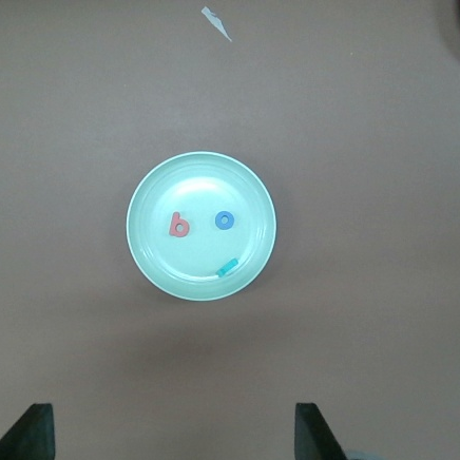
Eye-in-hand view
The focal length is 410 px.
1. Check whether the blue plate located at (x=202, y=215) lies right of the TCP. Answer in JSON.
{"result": true}
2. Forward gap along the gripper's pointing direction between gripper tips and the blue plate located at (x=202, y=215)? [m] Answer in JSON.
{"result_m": 0.402}
